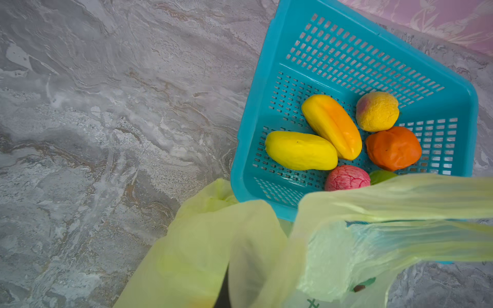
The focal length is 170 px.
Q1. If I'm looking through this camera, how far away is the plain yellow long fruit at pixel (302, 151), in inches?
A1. 10.1 in.

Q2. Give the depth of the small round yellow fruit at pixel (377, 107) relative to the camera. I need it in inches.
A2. 11.5 in.

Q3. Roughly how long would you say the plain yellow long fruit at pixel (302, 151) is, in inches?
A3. 4.5 in.

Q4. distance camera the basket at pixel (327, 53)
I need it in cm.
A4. 27.5 cm.

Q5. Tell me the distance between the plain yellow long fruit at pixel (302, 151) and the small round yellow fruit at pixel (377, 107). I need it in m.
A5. 0.160 m.

